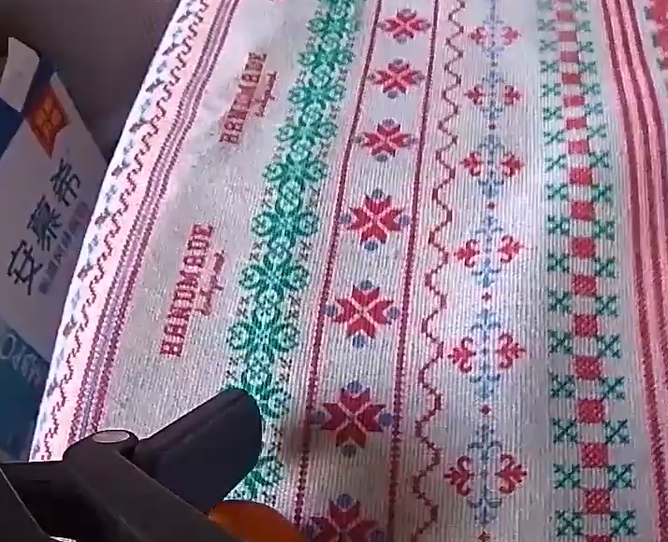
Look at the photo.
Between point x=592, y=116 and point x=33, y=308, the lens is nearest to point x=592, y=116.
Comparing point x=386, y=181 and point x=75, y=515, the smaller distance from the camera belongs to point x=75, y=515.
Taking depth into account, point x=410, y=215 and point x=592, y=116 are six centimetres apart.
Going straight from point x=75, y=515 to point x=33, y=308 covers thirty-eight centimetres.
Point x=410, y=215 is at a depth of nineteen centimetres.
